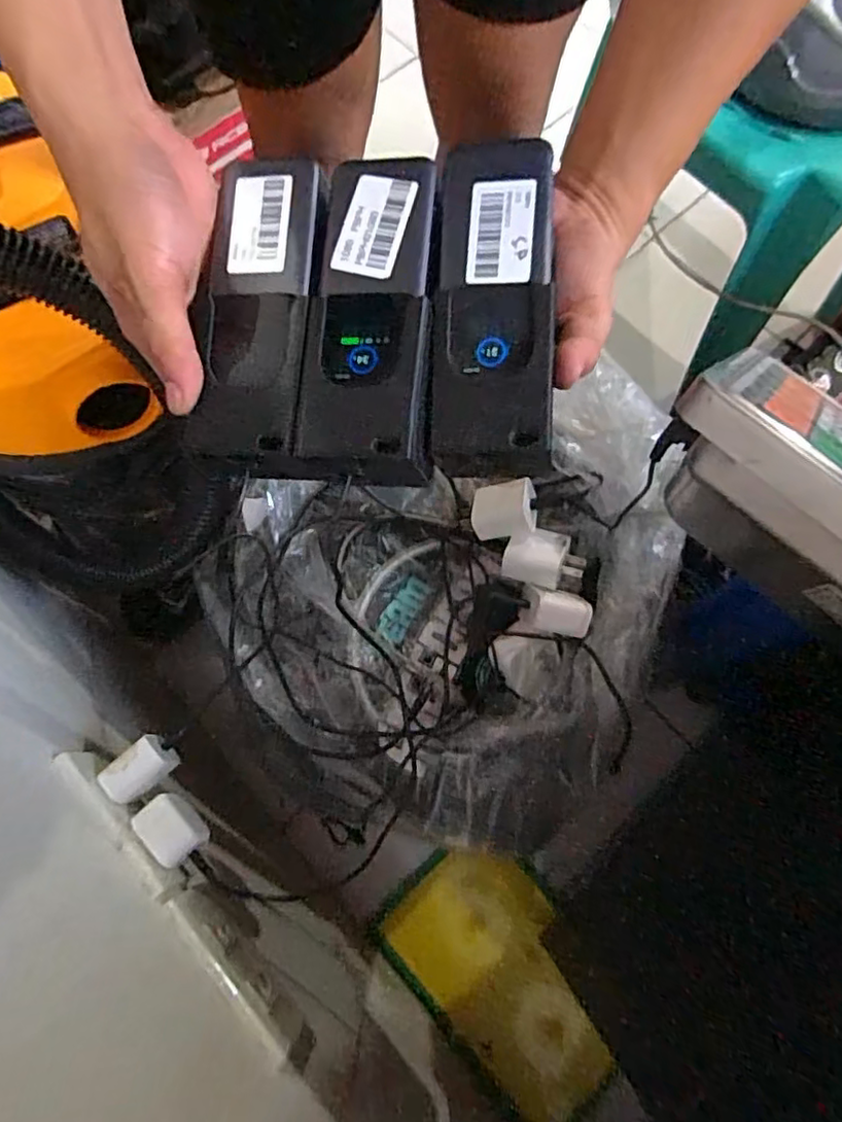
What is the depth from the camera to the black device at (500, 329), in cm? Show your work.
Edge pixels: (498, 141), (489, 478)
Physical size across the line of sight ≈ 16.1 cm
Size in pixels = √((498 - 489)² + (478 - 141)²) = 337 px
Focal length ≈ 630 px
Distance from the camera = focal length × physical size / size in pixels = 630 × 16.1 / 337 = 30.1 cm
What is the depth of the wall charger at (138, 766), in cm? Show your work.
Edge pixels: (110, 801), (172, 748)
Physical size across the line of sight ≈ 6.0 cm
Size in pixels = √((172 - 110)² + (801 - 748)²) = 82 px
Distance from the camera = focal length × physical size / size in pixels = 630 × 6.0 / 82 = 46.1 cm
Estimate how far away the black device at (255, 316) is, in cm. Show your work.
Edge pixels: (269, 160), (230, 465)
Physical size across the line of sight ≈ 15.3 cm
Size in pixels = √((269 - 230)² + (465 - 160)²) = 307 px
Distance from the camera = focal length × physical size / size in pixels = 630 × 15.3 / 307 = 31.4 cm
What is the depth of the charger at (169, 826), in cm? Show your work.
Edge pixels: (146, 803), (191, 853)
Physical size across the line of sight ≈ 4.8 cm
Size in pixels = √((191 - 146)² + (853 - 803)²) = 67 px
Distance from the camera = focal length × physical size / size in pixels = 630 × 4.8 / 67 = 45.1 cm
